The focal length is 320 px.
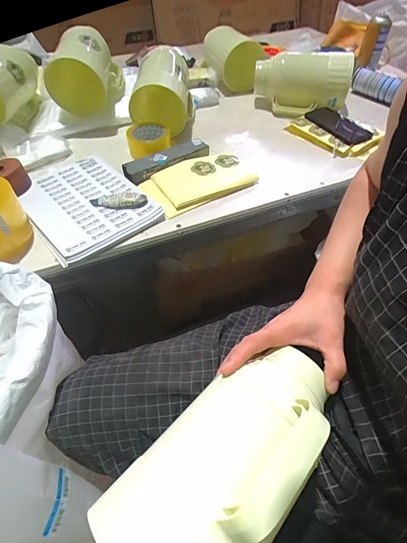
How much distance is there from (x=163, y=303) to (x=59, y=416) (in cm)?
54.7

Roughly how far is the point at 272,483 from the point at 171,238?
45.4 centimetres

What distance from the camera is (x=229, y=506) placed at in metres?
0.235

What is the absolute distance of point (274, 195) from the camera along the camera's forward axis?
2.209 feet

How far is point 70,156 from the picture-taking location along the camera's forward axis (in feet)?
2.532

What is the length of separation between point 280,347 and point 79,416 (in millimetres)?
266

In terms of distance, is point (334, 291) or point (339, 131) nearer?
point (334, 291)

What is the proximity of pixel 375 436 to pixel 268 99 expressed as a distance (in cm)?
83.5

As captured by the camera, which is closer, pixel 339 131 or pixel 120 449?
pixel 120 449

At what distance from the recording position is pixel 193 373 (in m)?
0.430

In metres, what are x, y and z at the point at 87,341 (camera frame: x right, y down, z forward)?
(-0.352, 0.213, 0.977)

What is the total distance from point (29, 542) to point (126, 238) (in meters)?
0.434

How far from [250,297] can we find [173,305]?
250 millimetres

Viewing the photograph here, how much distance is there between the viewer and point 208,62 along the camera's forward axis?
3.340 ft

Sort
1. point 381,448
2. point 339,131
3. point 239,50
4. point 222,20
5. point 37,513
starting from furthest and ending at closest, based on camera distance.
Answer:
point 222,20 > point 239,50 > point 339,131 > point 37,513 > point 381,448

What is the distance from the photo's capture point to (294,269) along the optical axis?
3.360 ft

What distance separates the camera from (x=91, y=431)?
40.6 cm

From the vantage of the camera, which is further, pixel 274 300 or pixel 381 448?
pixel 274 300

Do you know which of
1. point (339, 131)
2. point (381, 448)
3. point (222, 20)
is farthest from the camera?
point (222, 20)

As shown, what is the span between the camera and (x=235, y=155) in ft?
2.495

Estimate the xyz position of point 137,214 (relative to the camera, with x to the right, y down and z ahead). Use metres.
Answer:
(-0.126, -0.108, 0.615)

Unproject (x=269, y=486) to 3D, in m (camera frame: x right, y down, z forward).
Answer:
(0.048, 0.155, 0.233)

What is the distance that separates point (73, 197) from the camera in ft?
2.167
